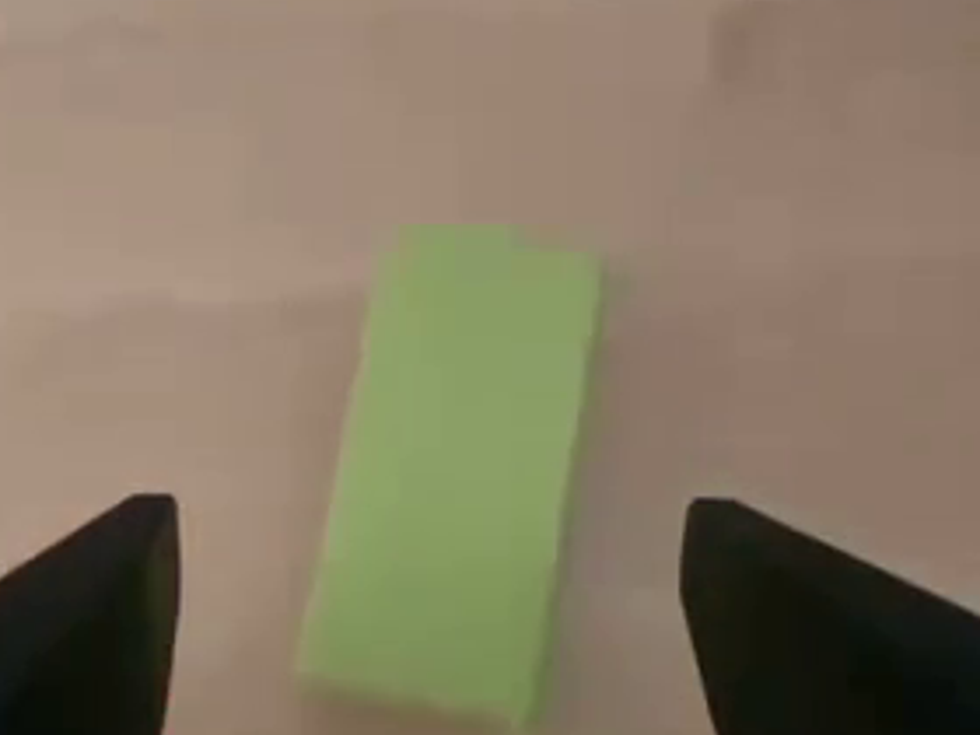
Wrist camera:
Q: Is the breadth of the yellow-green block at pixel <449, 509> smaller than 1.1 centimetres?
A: No.
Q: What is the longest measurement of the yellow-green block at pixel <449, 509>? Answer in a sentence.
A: I make the yellow-green block at pixel <449, 509> about 6.0 centimetres.
